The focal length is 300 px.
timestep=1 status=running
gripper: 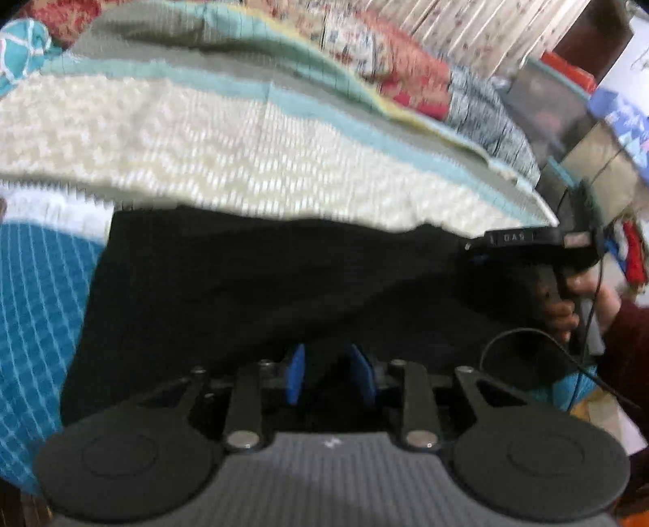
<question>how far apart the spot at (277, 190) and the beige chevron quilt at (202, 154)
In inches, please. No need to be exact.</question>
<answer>4</answer>
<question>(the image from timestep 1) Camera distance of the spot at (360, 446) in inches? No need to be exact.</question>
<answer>2</answer>
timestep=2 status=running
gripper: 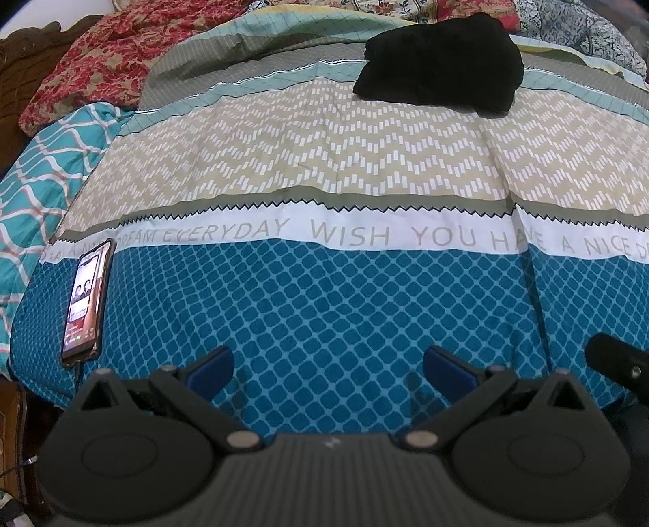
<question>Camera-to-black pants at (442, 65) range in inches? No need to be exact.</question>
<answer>12</answer>
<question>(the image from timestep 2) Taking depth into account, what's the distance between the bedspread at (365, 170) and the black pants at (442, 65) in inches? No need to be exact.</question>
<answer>8</answer>
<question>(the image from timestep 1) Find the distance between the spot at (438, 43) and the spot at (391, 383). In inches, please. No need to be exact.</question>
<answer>63</answer>
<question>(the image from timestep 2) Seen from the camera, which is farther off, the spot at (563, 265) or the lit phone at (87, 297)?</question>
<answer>lit phone at (87, 297)</answer>
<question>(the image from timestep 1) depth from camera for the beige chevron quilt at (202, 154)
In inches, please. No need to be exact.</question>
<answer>11</answer>
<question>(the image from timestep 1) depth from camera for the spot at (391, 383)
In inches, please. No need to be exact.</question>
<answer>4</answer>
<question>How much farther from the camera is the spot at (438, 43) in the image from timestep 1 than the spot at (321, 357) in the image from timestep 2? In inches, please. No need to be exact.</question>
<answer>34</answer>
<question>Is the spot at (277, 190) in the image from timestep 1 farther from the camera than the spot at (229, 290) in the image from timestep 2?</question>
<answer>yes</answer>
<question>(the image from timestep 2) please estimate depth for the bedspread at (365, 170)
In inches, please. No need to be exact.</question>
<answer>11</answer>
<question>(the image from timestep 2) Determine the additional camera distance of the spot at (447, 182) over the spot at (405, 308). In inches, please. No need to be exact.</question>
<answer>2</answer>
